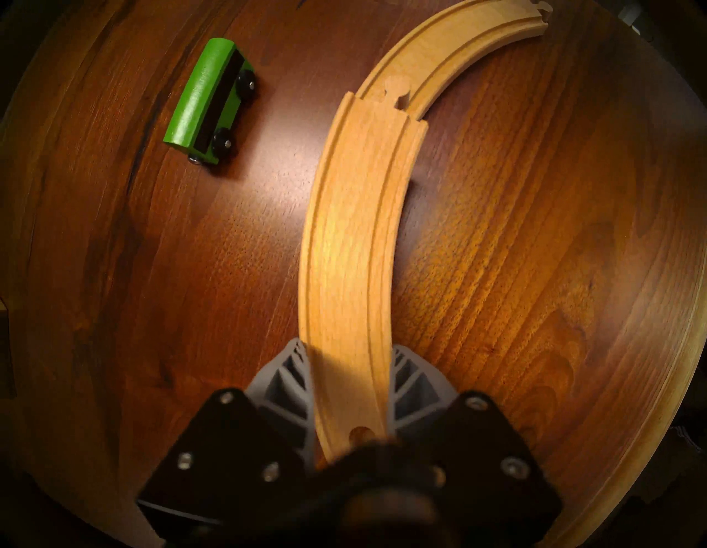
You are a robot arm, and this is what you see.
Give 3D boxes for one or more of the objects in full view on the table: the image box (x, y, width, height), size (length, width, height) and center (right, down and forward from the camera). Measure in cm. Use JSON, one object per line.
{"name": "green toy train car", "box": [163, 38, 92, 126], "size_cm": [7.3, 2.9, 3.8], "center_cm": [-8.4, -10.3, 15.2]}

